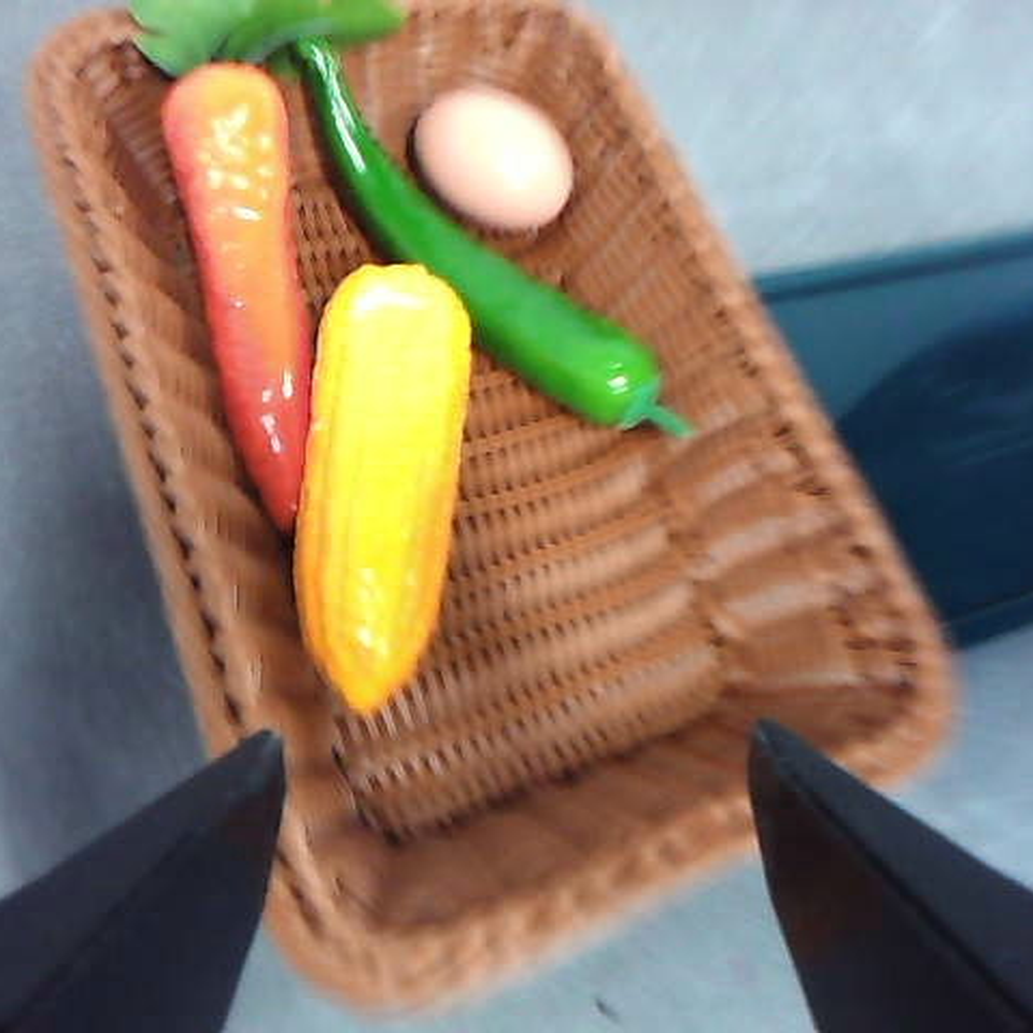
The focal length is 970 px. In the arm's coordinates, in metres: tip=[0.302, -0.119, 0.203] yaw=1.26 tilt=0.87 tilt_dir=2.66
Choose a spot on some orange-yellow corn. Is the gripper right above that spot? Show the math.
Orange-yellow corn: pixel (377, 485)
Where the gripper would land: (421, 895)
Offset right in the picture ≈ -0.018 m
Offset up in the picture ≈ 0.105 m
Picture right, in the arm's axes = (cos(yaw), sin(yaw)) = (cos(1.26), sin(1.26)) = (0.306, 0.952)
Picture up, in the arm's axes = (-sin(yaw), cos(yaw)) = (-0.952, 0.306)
Move = offset right × picture right + offset up × picture up = -0.018 × (0.306, 0.952) + 0.105 × (-0.952, 0.306) = (-0.105, 0.015) m
Target = tip + move = (0.302, -0.119) + (-0.105, 0.015) = (0.197, -0.104) m
Length of the move = √((-0.105)² + 0.015²) = 0.106 m
Lined up (within 0.02 m)? 0.106 ≥ 0.02, so no
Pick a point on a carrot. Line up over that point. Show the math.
Carrot: pixel (244, 282)
Where the gripper would land: (421, 895)
Offset right in the picture ≈ -0.061 m
Offset up in the picture ≈ 0.167 m
Picture right, in the arm's axes = (cos(yaw), sin(yaw)) = (cos(1.26), sin(1.26)) = (0.306, 0.952)
Picture up, in the arm's axes = (-sin(yaw), cos(yaw)) = (-0.952, 0.306)
Move = offset right × picture right + offset up × picture up = -0.061 × (0.306, 0.952) + 0.167 × (-0.952, 0.306) = (-0.178, -0.007) m
Target = tip + move = (0.302, -0.119) + (-0.178, -0.007) = (0.124, -0.126) m
Length of the move = √((-0.178)² + (-0.007)²) = 0.178 m
Lined up before the move (within 0.02 m)? 0.178 ≥ 0.02, so no
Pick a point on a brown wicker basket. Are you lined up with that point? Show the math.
Brown wicker basket: pixel (614, 625)
Where the gripper would land: (421, 895)
Offset right in the picture ≈ 0.065 m
Offset up in the picture ≈ 0.089 m
Picture right, in the arm's axes = (cos(yaw), sin(yaw)) = (cos(1.26), sin(1.26)) = (0.306, 0.952)
Picture up, in the arm's axes = (-sin(yaw), cos(yaw)) = (-0.952, 0.306)
Move = offset right × picture right + offset up × picture up = 0.065 × (0.306, 0.952) + 0.089 × (-0.952, 0.306) = (-0.065, 0.089) m
Target = tip + move = (0.302, -0.119) + (-0.065, 0.089) = (0.237, -0.030) m
Length of the move = √((-0.065)² + 0.089²) = 0.110 m
Lined up (within 0.02 m)? 0.110 ≥ 0.02, so no
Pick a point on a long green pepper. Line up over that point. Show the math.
Long green pepper: pixel (480, 291)
Where the gripper would land: (421, 895)
Offset right in the picture ≈ 0.013 m
Offset up in the picture ≈ 0.194 m
Picture right, in the arm's axes = (cos(yaw), sin(yaw)) = (cos(1.26), sin(1.26)) = (0.306, 0.952)
Picture up, in the arm's axes = (-sin(yaw), cos(yaw)) = (-0.952, 0.306)
Move = offset right × picture right + offset up × picture up = 0.013 × (0.306, 0.952) + 0.194 × (-0.952, 0.306) = (-0.181, 0.072) m
Target = tip + move = (0.302, -0.119) + (-0.181, 0.072) = (0.121, -0.047) m
Length of the move = √((-0.181)² + 0.072²) = 0.195 m
Lined up before the move (within 0.02 m)? 0.195 ≥ 0.02, so no
